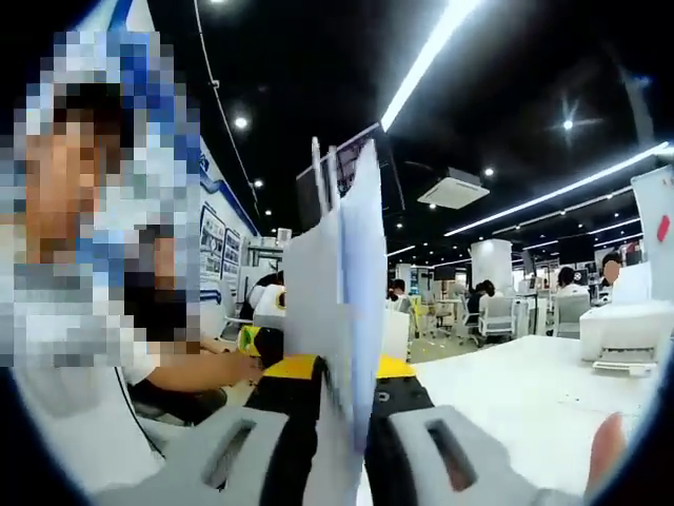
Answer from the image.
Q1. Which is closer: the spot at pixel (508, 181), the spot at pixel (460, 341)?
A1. The spot at pixel (508, 181).

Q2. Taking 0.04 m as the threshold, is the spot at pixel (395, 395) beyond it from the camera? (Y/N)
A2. Y.

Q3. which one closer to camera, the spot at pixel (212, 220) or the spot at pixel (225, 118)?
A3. The spot at pixel (225, 118).

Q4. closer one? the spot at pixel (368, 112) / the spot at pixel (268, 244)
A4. The spot at pixel (368, 112).

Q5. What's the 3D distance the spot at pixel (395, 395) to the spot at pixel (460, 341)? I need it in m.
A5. About 4.40 m.

